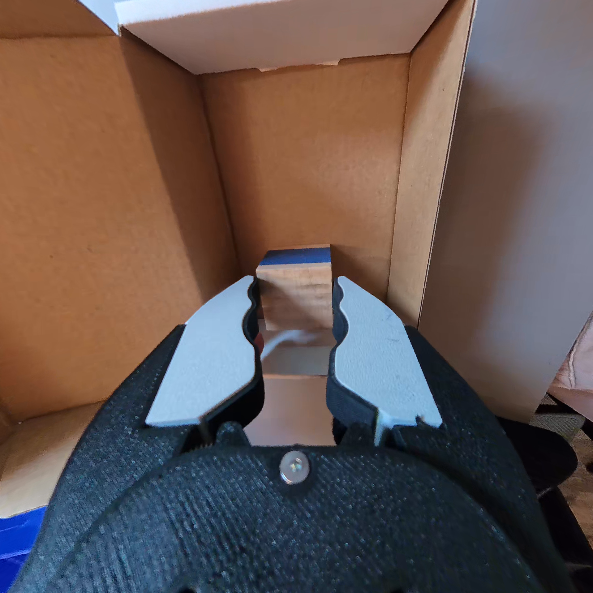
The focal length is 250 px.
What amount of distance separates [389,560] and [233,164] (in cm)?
16.2

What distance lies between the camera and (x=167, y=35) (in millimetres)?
84

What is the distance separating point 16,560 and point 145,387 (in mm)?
475

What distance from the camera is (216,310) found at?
100mm

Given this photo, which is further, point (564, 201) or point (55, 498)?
point (564, 201)

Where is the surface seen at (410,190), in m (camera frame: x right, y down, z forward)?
(0.055, -0.051, 0.120)

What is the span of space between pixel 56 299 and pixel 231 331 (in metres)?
0.082

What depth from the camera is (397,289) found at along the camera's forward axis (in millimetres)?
148

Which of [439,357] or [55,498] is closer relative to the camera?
[55,498]

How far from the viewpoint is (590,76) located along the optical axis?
111 millimetres

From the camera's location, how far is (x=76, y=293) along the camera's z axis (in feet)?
0.353

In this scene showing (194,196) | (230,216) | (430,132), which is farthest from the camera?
(230,216)

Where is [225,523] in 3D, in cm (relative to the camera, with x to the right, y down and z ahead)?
(-1.2, 3.9, 4.3)

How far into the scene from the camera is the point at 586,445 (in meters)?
1.245

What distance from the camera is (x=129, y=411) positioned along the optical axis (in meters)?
0.063

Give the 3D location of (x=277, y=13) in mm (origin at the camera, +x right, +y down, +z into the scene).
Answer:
(-6, -88, 77)

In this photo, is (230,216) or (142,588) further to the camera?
(230,216)

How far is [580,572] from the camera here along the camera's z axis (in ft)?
1.633

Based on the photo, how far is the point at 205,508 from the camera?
4.4 cm

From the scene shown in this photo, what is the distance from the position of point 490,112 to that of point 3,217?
211mm

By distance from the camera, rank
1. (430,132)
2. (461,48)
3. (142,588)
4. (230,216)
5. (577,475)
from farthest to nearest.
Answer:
(577,475)
(230,216)
(430,132)
(461,48)
(142,588)

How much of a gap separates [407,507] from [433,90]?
0.129 metres

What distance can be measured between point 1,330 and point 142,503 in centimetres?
11.7
